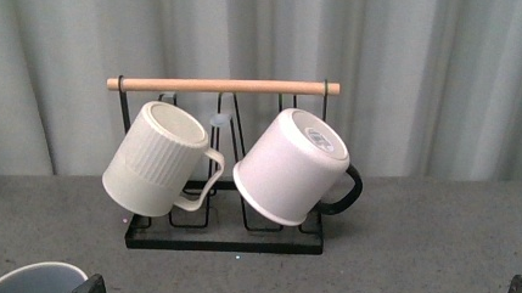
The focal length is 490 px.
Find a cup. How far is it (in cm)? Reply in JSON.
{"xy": [163, 147], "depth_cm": 46.8}
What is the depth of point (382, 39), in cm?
63.0
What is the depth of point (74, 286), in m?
0.39
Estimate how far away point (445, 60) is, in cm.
65.1
